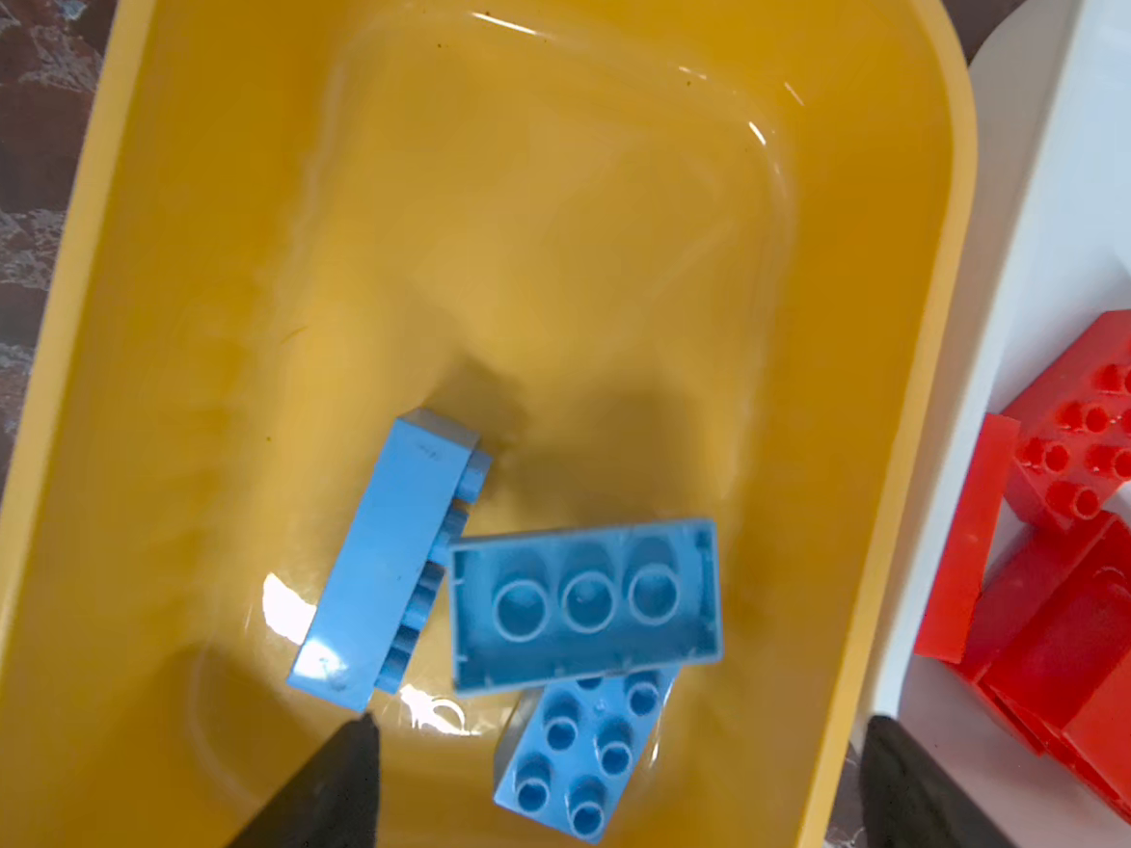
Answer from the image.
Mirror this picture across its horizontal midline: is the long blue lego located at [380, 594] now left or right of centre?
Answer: left
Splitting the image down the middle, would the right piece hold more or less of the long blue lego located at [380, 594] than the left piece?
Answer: less
